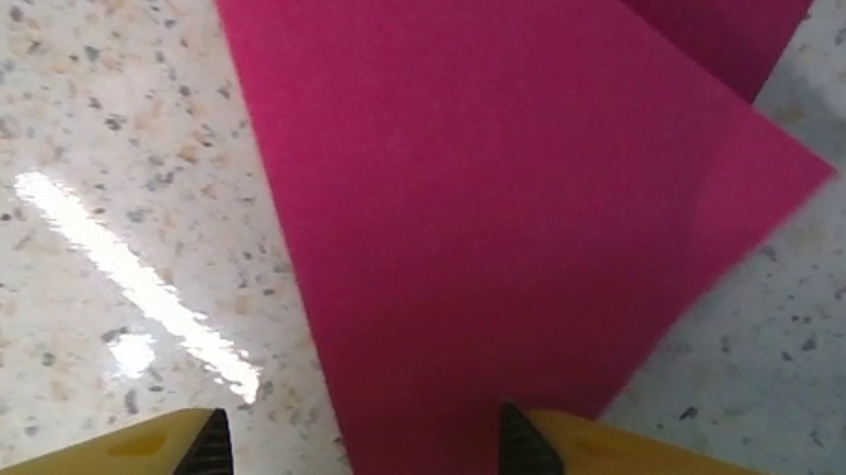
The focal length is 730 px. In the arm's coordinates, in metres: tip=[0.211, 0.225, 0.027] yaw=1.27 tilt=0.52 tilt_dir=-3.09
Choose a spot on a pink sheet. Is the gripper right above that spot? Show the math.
Pink sheet: at (514, 179)
Where the gripper would land: (389, 403)
Error right in the image ≈ 0.020 m
Error up in the image ≈ 0.034 m
Image right, in the arm's axes = (cos(yaw), sin(yaw)) = (cos(1.27), sin(1.27)) = (0.296, 0.955)
Image up, in the arm's axes = (-sin(yaw), cos(yaw)) = (-0.955, 0.296)
Move = error right * image right + error up * image up = 0.020 * (0.296, 0.955) + 0.034 * (-0.955, 0.296) = (-0.027, 0.029) m
New position = tip + move = (0.211, 0.225) + (-0.027, 0.029) = (0.184, 0.254) m
Length of the move = sqrt((-0.027)^2 + 0.029^2) = 0.040 m
Lined up (within 0.02 m)? 0.040 >= 0.02, so no
